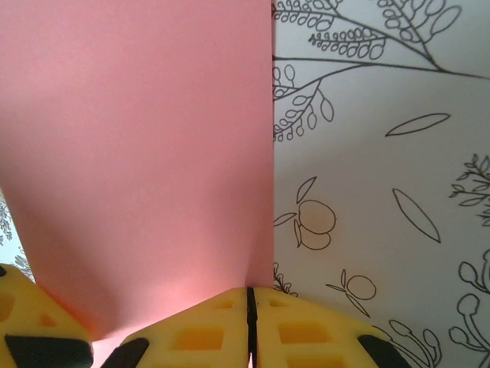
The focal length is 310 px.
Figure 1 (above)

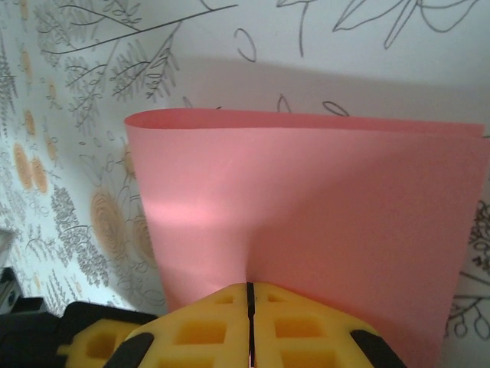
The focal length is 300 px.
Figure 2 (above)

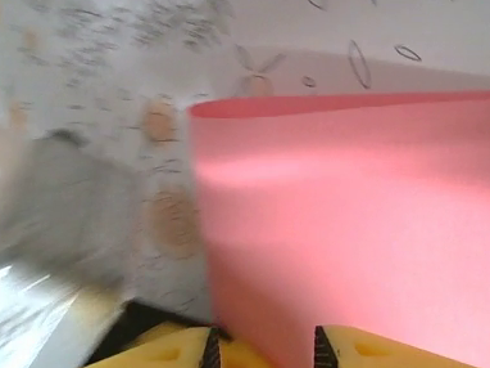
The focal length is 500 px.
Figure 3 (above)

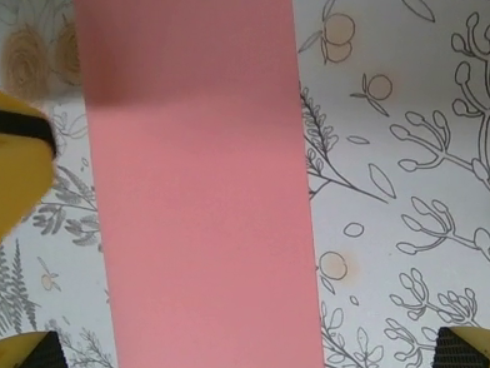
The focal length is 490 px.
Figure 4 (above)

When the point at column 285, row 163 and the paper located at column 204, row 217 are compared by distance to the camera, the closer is the point at column 285, row 163.
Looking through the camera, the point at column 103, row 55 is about 0.195 meters away.
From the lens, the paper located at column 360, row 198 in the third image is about 0.137 meters away.
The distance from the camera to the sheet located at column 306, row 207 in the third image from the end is 0.077 meters.
